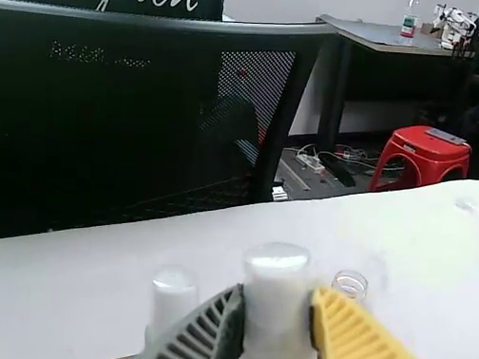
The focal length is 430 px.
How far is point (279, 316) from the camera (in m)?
0.12
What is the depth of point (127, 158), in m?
0.64
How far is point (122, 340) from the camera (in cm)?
39.0
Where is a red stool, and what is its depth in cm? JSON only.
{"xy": [433, 159], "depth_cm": 169.8}
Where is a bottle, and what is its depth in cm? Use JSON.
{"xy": [410, 19], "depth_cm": 206.7}
